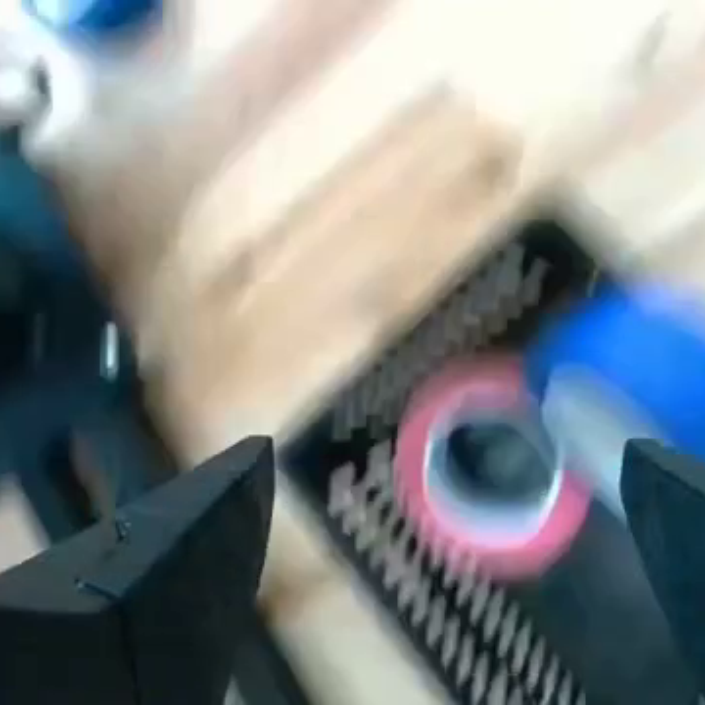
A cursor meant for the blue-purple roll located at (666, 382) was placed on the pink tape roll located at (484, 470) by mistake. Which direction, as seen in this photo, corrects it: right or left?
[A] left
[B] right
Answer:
B
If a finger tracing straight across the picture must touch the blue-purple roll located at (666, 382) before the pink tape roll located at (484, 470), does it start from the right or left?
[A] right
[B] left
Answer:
A
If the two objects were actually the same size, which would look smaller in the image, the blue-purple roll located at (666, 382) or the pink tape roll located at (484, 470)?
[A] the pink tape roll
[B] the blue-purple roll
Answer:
A
